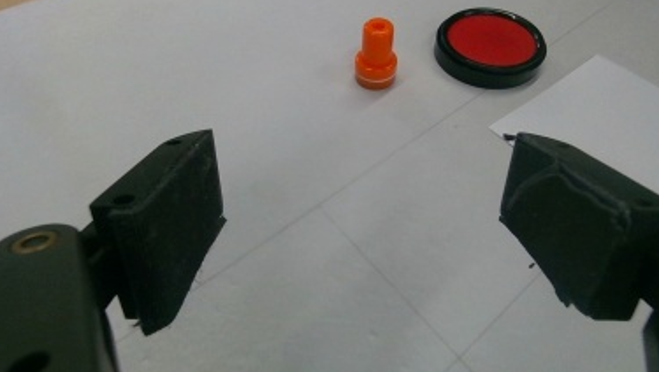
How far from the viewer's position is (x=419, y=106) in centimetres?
22.7

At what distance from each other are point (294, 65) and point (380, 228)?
130mm

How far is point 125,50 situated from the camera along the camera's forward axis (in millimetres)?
265

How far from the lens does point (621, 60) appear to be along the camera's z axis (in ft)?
0.806

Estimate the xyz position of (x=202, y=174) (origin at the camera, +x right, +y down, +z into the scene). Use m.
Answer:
(-0.032, -0.003, 0.096)

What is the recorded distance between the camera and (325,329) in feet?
0.511

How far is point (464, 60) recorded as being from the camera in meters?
0.230

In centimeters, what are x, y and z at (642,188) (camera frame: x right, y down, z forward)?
(6.3, 0.1, 7.4)

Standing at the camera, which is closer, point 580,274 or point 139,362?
point 580,274

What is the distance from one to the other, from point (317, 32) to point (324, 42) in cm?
1.3

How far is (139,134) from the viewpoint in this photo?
22.0cm

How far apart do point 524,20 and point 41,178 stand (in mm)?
306

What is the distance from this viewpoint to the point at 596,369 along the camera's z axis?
5.66 inches

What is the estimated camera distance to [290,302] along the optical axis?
6.39 inches

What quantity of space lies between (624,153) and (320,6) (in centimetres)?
22.3

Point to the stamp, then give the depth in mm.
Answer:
[376,55], 222 mm

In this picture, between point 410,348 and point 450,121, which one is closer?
point 410,348

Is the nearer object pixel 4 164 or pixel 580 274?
pixel 580 274
